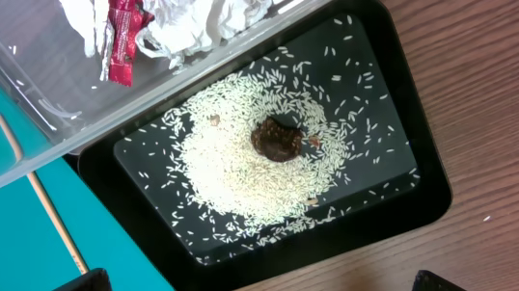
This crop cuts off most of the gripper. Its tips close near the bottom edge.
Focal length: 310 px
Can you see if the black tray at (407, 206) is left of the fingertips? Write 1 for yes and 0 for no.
0
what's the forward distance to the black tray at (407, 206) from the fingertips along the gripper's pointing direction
173 mm
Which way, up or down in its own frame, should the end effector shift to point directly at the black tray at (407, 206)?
down
